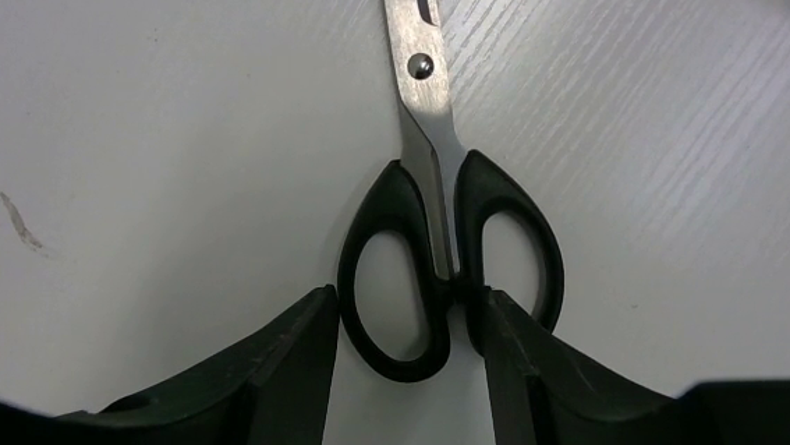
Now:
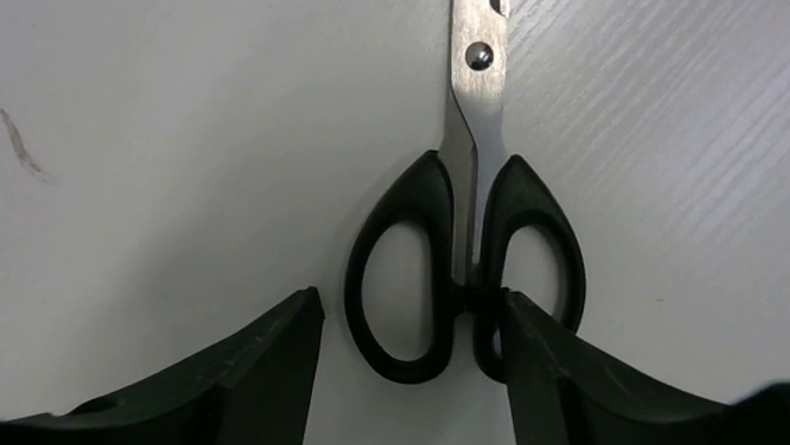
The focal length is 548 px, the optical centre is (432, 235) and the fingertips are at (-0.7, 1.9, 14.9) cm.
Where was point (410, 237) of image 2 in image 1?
[391, 244]
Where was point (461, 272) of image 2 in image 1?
[444, 268]
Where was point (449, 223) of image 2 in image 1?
[423, 225]
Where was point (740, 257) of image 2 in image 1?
[702, 257]
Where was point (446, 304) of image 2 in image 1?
[434, 301]
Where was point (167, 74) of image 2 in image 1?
[155, 136]
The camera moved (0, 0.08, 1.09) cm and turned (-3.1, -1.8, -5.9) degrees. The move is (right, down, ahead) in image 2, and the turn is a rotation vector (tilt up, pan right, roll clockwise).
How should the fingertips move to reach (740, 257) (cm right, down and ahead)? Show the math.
Same point in image 1: (702, 257)
Lens distortion: small, but the shift is too small to rely on once the turn is undone
Estimated depth ≈ 15.4 cm
Right of the camera = (x − centre x) × depth / focal length = (740 − 432) × 15.4 / 548 = 8.7 cm
Down from the camera = (y − centre y) × depth / focal length = (257 − 235) × 15.4 / 548 = 0.6 cm
From the fingertips = (right, down, depth) − fingertips = (8.7, 0.6, 15.4) − (-0.7, 1.9, 14.9) = (9.4, -1.3, 0.5) cm
Is that point where the fingertips would close? no
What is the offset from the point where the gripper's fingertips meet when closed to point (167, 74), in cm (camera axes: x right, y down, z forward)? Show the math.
Same point in image 1: (155, 136)
Lens distortion: small
Without the rotation = (155, 136) rotated by (3.1, 1.8, 5.9) degrees = (186, 80)
Shift in x = 186 − 167 = 19 px
Pixels from centre = 186 − 432 = -246 px
Depth = (focal length × move right − pixels from centre × move ahead) / shift = (548 × 0 − (-246) × 1.09) / 19 = (0 − (-268.14)) / 19 = 268.14 / 19 = 14.1 cm
Right of the camera = (x − centre x) × depth / focal length = (167 − 432) × 14.1 / 548 = -6.8 cm
Down from the camera = (y − centre y) × depth / focal length = (74 − 235) × 14.1 / 548 = -4.1 cm
From the fingertips = (right, down, depth) − fingertips = (-6.8, -4.1, 14.1) − (-0.7, 1.9, 14.9) = (-6.1, -6.0, -0.8) cm
Is that point where the fingertips would close? no
